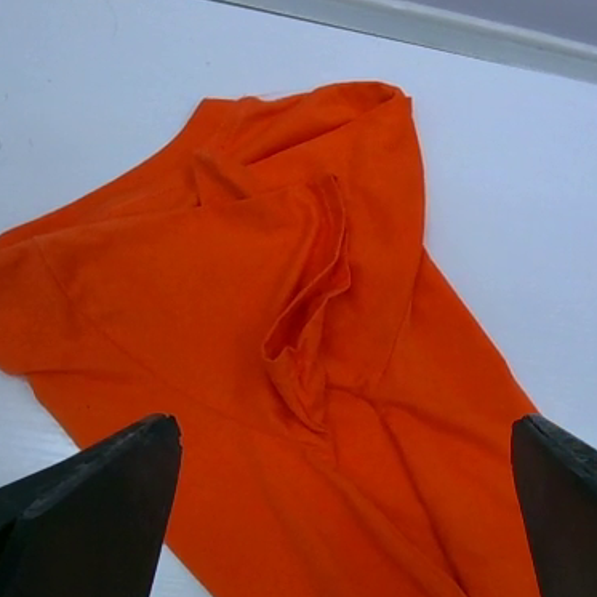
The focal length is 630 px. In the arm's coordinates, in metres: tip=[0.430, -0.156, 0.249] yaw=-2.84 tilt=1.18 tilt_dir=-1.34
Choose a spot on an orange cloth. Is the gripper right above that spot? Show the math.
Orange cloth: pixel (247, 288)
Where the gripper would land: (297, 494)
Offset right in the image ≈ -0.034 m
Offset up in the image ≈ 0.120 m
Image right, in the arm's axes = (cos(yaw), sin(yaw)) = (cos(-2.84), sin(-2.84)) = (-0.955, -0.297)
Image up, in the arm's axes = (-sin(yaw), cos(yaw)) = (0.297, -0.955)
Move = offset right · image right + offset up · image up = -0.034 · (-0.955, -0.297) + 0.120 · (0.297, -0.955) = (0.068, -0.105) m
Target = tip + move = (0.430, -0.156) + (0.068, -0.105) = (0.498, -0.261) m
Length of the move = √(0.068² + (-0.105)²) = 0.125 m
Lined up (within 0.02 m)? 0.125 ≥ 0.02, so no
